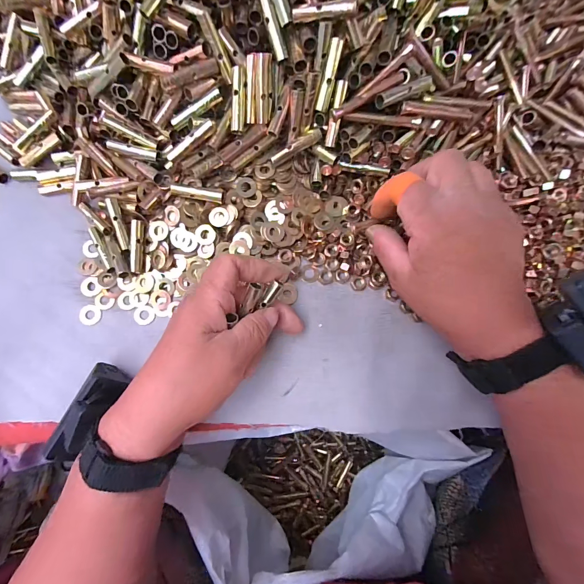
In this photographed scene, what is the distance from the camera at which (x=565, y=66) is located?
0.325 m

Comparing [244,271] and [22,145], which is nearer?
[244,271]

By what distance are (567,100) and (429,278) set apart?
0.240m

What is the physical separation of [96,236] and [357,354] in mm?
240

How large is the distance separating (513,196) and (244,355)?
264 mm

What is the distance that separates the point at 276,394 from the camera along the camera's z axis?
0.264 metres

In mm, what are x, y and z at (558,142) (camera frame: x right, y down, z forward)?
(227, -126, 312)

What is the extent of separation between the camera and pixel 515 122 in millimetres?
316

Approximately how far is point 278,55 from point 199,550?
40.6 cm

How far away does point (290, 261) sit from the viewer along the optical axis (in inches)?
11.41

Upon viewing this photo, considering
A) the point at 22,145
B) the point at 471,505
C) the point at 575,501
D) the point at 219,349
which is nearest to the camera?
the point at 219,349

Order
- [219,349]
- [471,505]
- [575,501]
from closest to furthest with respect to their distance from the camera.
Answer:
[219,349] < [575,501] < [471,505]

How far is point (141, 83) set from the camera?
26.1 cm

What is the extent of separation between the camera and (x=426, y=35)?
260mm

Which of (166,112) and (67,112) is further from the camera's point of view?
(67,112)

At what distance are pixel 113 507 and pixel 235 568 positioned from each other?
0.204m

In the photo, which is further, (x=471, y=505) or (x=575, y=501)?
(x=471, y=505)

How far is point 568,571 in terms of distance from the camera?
232 mm

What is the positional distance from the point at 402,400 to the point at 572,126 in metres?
0.281

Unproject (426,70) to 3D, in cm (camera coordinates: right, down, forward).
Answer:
(10.0, -16.6, 27.3)

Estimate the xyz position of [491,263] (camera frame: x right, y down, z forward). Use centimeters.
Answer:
(12.1, -1.6, 21.4)

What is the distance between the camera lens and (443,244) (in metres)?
0.221

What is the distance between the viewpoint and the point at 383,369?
0.884 ft
